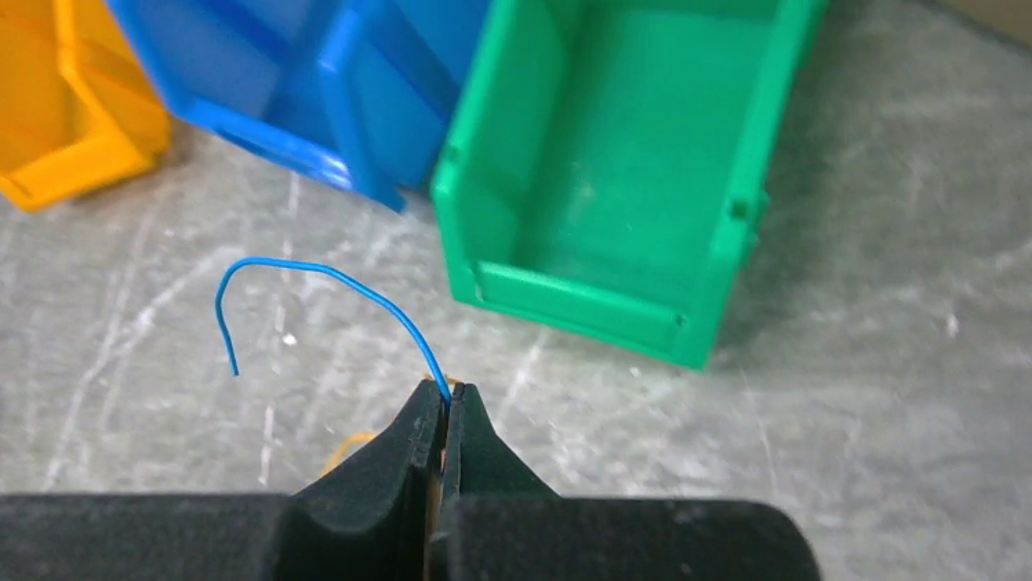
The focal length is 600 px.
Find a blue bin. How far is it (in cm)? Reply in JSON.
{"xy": [283, 65], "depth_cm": 37.7}
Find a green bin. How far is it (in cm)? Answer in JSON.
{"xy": [600, 200], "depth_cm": 30.2}
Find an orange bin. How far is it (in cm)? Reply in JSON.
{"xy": [53, 120], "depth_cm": 44.1}
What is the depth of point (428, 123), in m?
0.312
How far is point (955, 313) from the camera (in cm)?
24.6
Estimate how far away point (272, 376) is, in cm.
36.3
